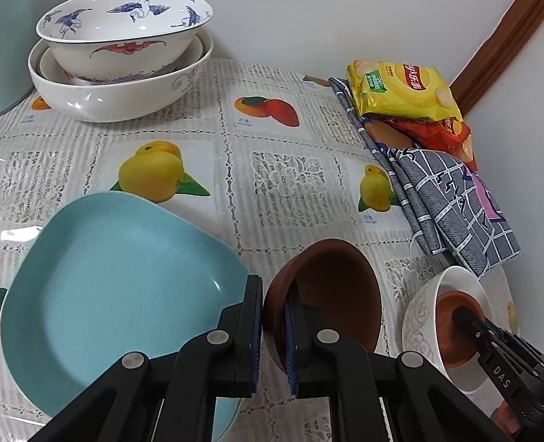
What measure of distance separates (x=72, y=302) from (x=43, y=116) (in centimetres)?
20.6

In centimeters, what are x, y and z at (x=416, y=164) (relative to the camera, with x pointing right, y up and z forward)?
(17.4, 6.8, 29.4)

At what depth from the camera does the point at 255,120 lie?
0.293 m

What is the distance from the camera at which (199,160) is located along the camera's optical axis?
0.235 metres

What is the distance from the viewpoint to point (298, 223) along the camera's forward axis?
0.243 metres

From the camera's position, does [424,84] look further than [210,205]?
Yes

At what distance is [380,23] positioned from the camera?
34.8 centimetres

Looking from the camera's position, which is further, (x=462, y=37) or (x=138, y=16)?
(x=462, y=37)

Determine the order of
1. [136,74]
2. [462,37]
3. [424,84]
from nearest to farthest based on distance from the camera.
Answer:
[136,74]
[424,84]
[462,37]

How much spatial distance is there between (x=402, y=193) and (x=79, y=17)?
1.445 ft

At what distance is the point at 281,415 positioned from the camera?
158 mm

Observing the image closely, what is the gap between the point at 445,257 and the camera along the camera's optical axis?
0.297m

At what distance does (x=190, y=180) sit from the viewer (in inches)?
8.71

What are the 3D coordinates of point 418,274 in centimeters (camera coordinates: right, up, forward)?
(16.2, -6.0, 26.9)

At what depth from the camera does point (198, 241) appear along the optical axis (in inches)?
6.49

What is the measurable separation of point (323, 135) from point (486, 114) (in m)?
0.484

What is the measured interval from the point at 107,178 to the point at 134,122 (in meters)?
0.073

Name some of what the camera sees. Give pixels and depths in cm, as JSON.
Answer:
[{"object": "pale blue rounded-triangular plastic plate", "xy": [114, 296], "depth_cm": 14.3}, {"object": "small brown clay bowl", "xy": [332, 296], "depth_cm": 13.6}]
